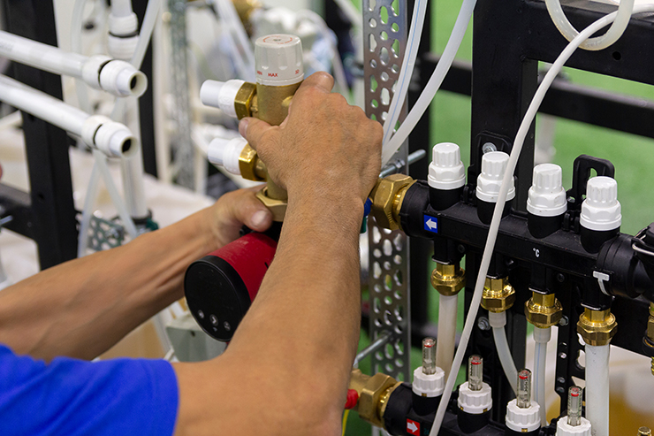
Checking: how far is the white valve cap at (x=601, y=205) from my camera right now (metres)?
0.852 metres
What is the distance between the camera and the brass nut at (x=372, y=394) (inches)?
40.9 inches
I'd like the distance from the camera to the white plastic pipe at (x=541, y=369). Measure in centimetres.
95.7 centimetres
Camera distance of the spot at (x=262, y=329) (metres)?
0.861 metres
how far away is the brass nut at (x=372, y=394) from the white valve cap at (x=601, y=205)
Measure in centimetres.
30.5 centimetres
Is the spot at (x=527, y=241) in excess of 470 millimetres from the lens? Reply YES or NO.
YES
